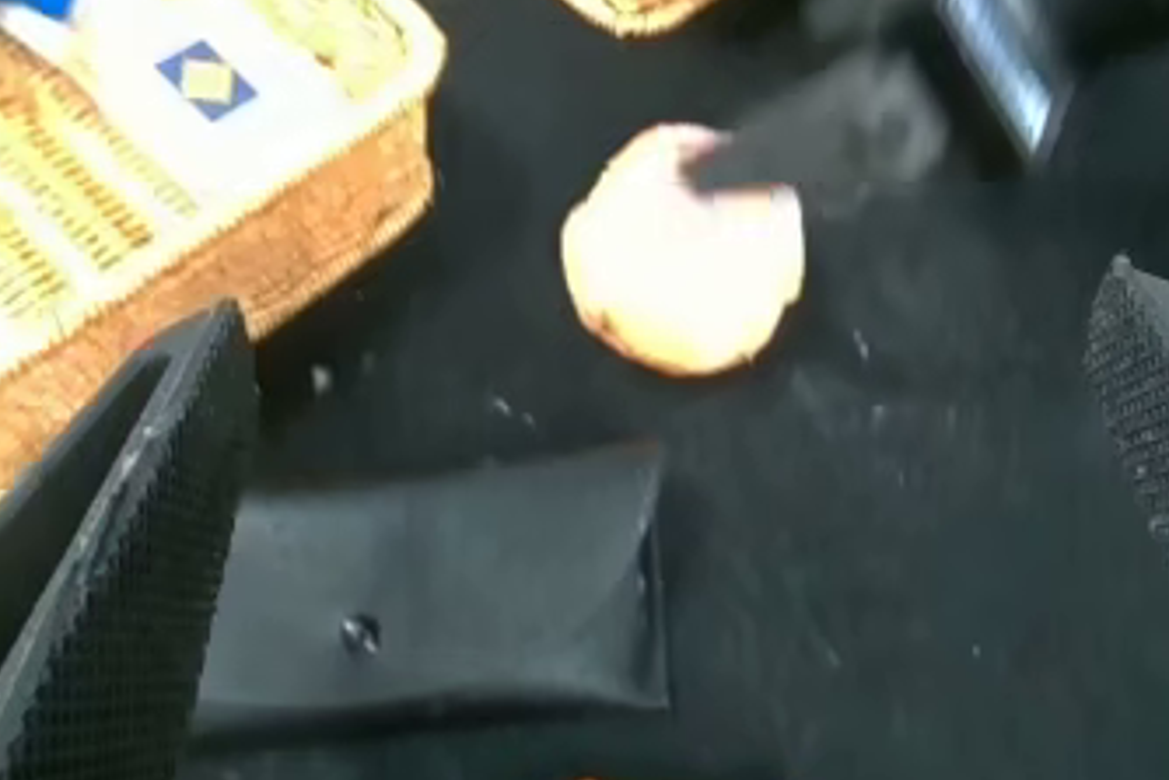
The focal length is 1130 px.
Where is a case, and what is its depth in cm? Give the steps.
Pixel: (421, 585)
Edges: (419, 481), (435, 714)
Apparent span = sqrt((435 - 419)^2 + (714 - 481)^2) = 234 px
Physical span: about 6.0 cm
Distance = focal length * physical span / apparent span = 1130 * 6.0 / 234 = 29.0 cm
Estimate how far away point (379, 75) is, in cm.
36.1
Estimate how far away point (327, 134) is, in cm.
32.0
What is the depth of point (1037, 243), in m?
0.41
